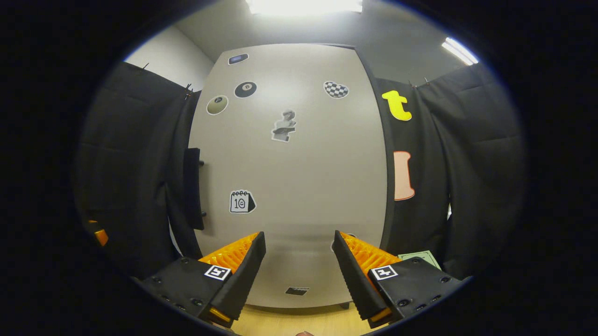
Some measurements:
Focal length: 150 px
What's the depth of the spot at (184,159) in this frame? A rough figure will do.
approximately 0.18 m
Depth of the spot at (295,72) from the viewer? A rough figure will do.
approximately 0.23 m
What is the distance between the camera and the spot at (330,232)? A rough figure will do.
approximately 0.21 m
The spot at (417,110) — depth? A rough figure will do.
approximately 0.71 m
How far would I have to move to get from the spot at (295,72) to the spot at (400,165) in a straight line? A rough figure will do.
approximately 0.78 m
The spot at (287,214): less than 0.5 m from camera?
yes
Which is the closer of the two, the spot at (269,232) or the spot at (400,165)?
the spot at (269,232)
